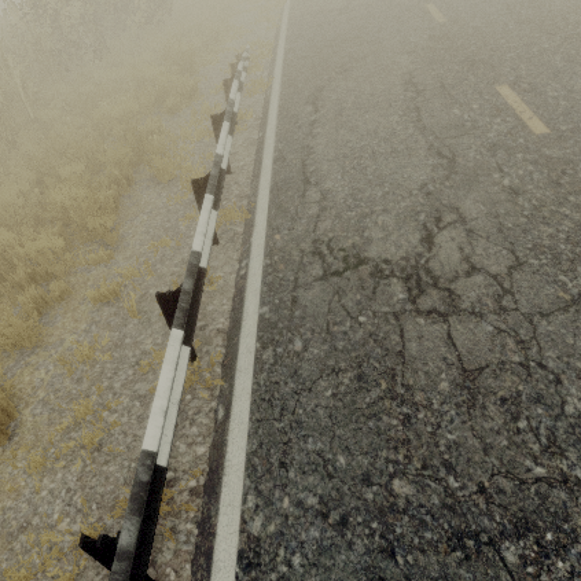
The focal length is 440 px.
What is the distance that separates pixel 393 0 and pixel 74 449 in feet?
45.4

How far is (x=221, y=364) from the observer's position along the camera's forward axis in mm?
4253

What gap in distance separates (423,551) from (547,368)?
1.74 meters

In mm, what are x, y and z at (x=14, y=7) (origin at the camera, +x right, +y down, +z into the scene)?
(-8360, -8477, 12948)

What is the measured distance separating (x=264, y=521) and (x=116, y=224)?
5.23m

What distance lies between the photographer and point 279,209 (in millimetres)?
6026

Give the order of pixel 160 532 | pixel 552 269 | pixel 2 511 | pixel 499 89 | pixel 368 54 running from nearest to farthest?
pixel 160 532
pixel 2 511
pixel 552 269
pixel 499 89
pixel 368 54

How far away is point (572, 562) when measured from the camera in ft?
8.57

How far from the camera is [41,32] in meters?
11.7

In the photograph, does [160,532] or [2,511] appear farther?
[2,511]

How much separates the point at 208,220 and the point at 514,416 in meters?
3.15

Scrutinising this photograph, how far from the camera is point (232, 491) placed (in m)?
3.16

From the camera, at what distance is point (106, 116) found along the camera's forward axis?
974cm

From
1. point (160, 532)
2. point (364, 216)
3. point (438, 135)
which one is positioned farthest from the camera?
point (438, 135)

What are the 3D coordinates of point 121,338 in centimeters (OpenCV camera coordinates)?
(-193, 55, 474)

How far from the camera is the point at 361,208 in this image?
5.69 metres

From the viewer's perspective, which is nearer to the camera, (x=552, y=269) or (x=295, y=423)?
(x=295, y=423)

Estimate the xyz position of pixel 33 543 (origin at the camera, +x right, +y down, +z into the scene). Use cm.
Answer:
(-204, 201, 310)

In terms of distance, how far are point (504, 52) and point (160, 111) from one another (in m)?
6.95

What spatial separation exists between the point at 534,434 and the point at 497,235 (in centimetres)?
232

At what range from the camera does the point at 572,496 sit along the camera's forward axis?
9.46ft

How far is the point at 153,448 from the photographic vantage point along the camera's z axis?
2.54m

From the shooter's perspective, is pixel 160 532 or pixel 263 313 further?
pixel 263 313
